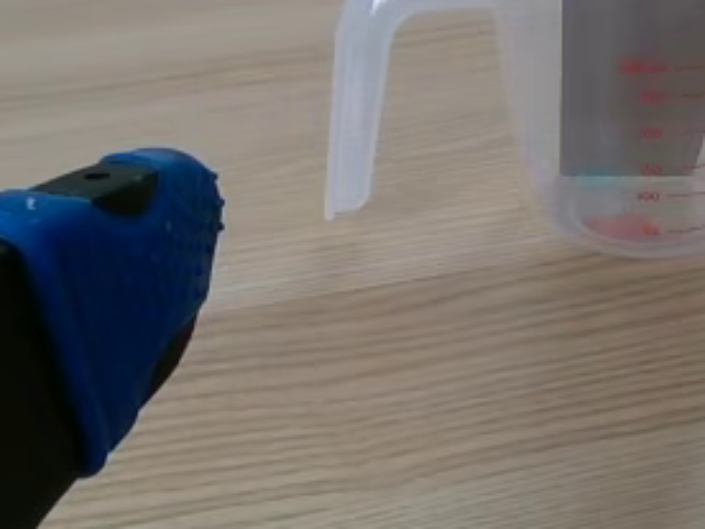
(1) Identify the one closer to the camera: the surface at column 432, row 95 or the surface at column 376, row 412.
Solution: the surface at column 376, row 412
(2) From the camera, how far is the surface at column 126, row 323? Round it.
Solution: approximately 11 centimetres
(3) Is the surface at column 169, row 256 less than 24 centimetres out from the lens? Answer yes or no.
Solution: yes
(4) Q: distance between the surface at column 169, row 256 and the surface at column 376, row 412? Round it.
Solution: approximately 14 centimetres
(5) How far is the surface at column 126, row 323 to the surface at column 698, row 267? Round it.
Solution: approximately 20 centimetres
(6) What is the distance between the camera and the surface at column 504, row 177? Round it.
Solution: approximately 33 centimetres
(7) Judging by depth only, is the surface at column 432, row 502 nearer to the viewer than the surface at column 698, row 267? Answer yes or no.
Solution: yes
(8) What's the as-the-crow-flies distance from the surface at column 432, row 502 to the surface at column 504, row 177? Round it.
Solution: approximately 14 centimetres
